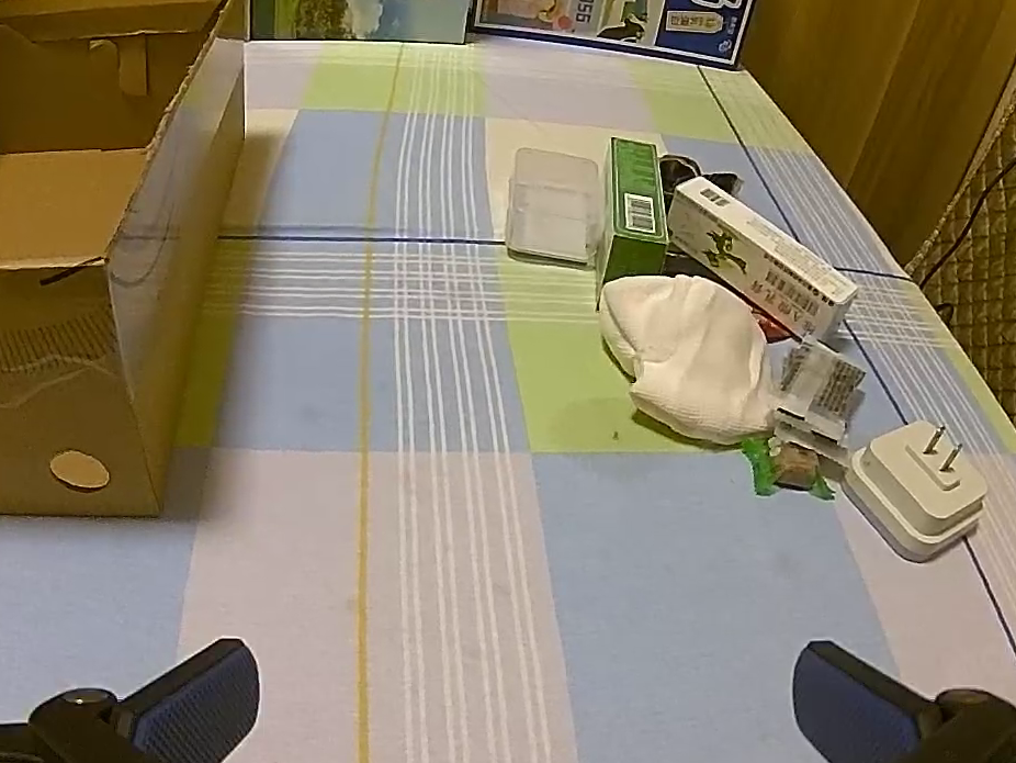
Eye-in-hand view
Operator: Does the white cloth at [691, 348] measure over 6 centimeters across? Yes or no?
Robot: yes
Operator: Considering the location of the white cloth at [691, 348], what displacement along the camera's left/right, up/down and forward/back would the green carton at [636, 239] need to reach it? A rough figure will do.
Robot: 2 centimeters to the right, 6 centimeters down, 3 centimeters back
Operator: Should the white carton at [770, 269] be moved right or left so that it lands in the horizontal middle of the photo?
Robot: left
